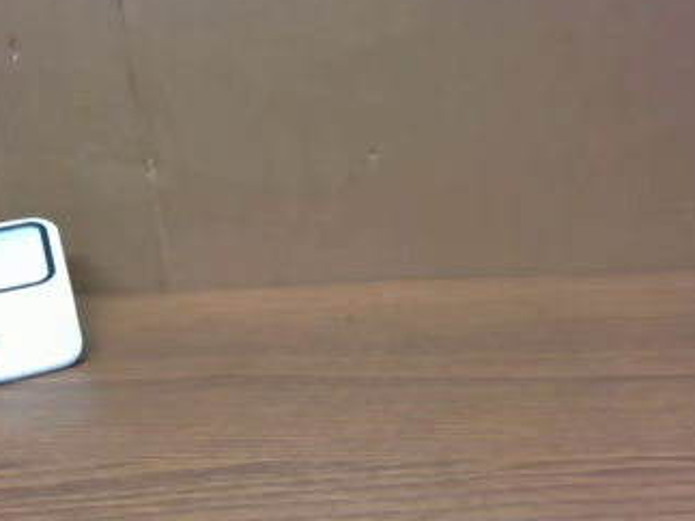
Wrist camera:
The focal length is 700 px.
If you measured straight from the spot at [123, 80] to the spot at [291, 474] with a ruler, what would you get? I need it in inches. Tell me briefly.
About 14.3 inches, straight-line.
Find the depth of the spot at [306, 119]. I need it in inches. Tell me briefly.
Roughly 23.0 inches.
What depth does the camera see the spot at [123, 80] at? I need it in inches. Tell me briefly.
Roughly 22.5 inches from the viewpoint.
